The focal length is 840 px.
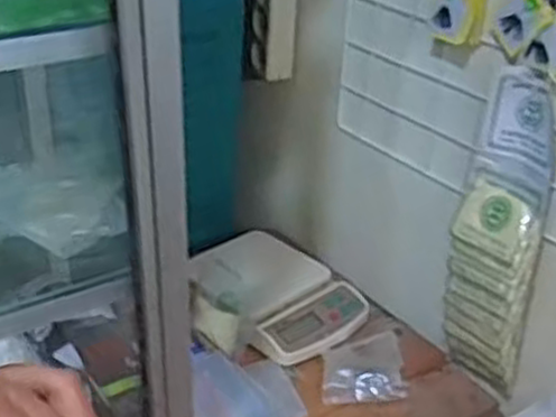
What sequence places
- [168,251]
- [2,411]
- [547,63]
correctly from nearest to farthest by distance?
[2,411] < [168,251] < [547,63]

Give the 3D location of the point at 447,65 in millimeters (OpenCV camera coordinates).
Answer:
(185, -154, 921)

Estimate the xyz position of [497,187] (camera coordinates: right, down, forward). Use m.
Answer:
(0.231, -0.022, 0.882)

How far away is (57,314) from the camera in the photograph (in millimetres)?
824

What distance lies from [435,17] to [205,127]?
1.257ft

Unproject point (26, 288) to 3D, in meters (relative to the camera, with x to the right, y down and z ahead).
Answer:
(-0.246, 0.079, 0.822)

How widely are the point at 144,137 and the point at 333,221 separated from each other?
55.2cm

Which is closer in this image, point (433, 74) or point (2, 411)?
point (2, 411)

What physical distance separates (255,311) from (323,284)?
0.359ft

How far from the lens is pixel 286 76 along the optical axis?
1113 mm

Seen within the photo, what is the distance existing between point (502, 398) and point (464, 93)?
1.199ft

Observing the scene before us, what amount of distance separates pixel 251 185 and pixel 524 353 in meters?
0.443

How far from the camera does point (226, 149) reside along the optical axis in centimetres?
116.4

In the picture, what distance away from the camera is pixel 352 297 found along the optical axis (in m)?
1.051

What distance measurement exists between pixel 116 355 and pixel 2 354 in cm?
10.2

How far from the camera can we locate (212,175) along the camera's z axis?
1.172 meters

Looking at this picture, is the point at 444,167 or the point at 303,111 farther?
the point at 303,111

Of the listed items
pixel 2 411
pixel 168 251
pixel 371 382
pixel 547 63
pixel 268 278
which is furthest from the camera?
pixel 268 278

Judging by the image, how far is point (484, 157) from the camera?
89.1cm

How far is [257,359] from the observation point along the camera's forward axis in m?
0.977

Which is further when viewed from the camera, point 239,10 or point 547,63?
point 239,10

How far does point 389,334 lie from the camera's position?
3.176 feet

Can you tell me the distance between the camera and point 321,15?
1047 millimetres
